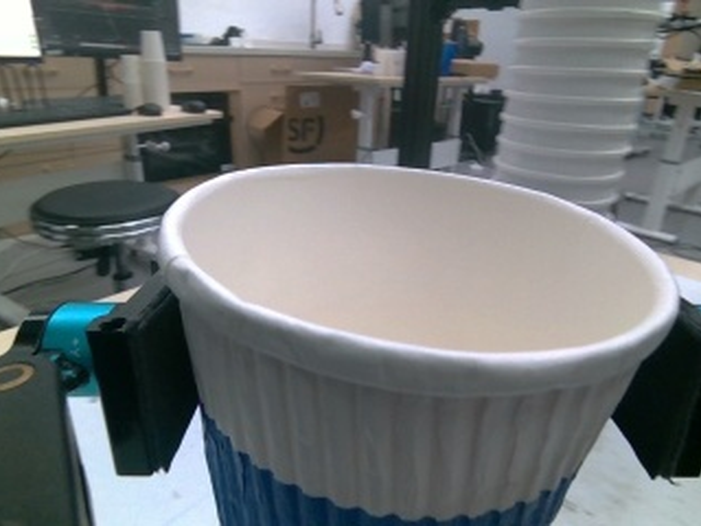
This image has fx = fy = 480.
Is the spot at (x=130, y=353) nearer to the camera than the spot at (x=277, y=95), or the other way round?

I'd say the spot at (x=130, y=353).

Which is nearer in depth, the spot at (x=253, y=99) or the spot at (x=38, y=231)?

Looks like the spot at (x=38, y=231).

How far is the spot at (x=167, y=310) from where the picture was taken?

Close to 76 millimeters.

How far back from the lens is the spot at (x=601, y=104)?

Around 261 millimeters.

